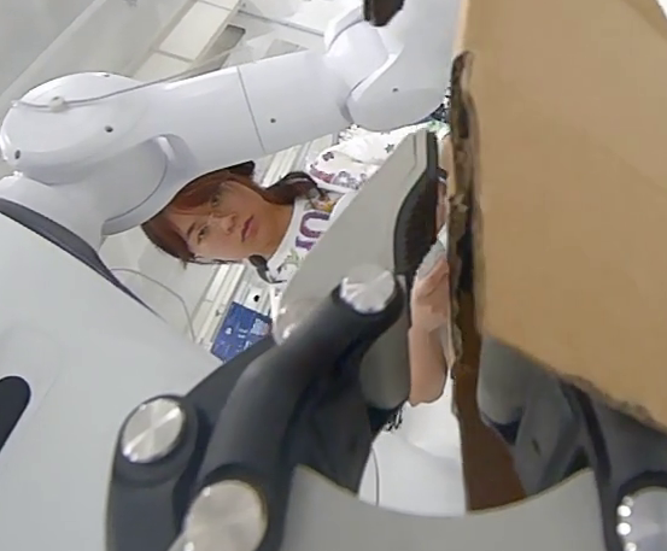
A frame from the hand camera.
**What's the spatial distance between the point at (533,417) and the carton at (606,194)?**
Estimated: 35 millimetres.

**What's the distance between the point at (484,252) and the point at (300,142)?**
It's about 475 millimetres.

**Could you estimate how far the point at (300,142) is from the camera?**
529 millimetres, roughly.

**How much distance separates the camera from the point at (484,252)?**
72 millimetres or so.

